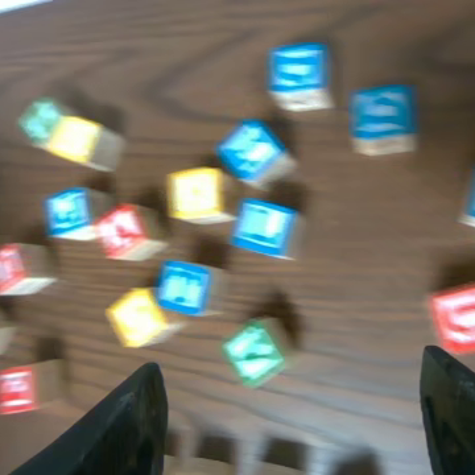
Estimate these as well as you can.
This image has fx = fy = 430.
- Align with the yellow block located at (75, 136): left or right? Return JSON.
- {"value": "left"}
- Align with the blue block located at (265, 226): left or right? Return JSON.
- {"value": "left"}
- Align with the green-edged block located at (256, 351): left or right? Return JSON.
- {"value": "left"}
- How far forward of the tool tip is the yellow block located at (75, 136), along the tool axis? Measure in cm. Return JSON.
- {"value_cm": 24.0}
